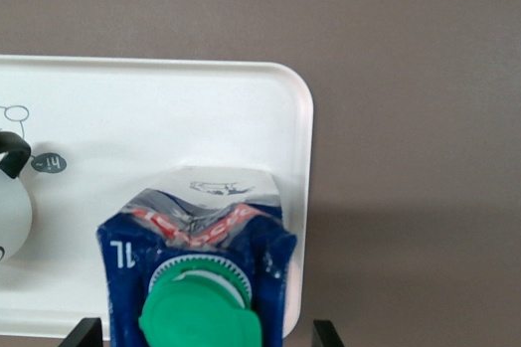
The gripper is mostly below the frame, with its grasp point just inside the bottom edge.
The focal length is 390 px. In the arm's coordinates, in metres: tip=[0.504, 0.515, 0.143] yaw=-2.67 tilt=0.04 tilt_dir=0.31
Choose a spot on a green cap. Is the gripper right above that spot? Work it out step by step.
Green cap: pixel (201, 328)
Spot straight below the gripper: (210, 332)
Offset right in the picture: about 0.003 m
Offset up in the picture: about 0.030 m
Picture right, in the arm's axes = (cos(yaw), sin(yaw)) = (cos(-2.67), sin(-2.67)) = (-0.891, -0.454)
Picture up, in the arm's axes = (-sin(yaw), cos(yaw)) = (0.454, -0.891)
Move = offset right * picture right + offset up * picture up = 0.003 * (-0.891, -0.454) + 0.030 * (0.454, -0.891) = (0.011, -0.028) m
New position = tip + move = (0.504, 0.515) + (0.011, -0.028) = (0.515, 0.487) m
Length of the move = sqrt(0.011^2 + (-0.028)^2) = 0.030 m
Lined up (within 0.02 m)? 0.030 >= 0.02, so no
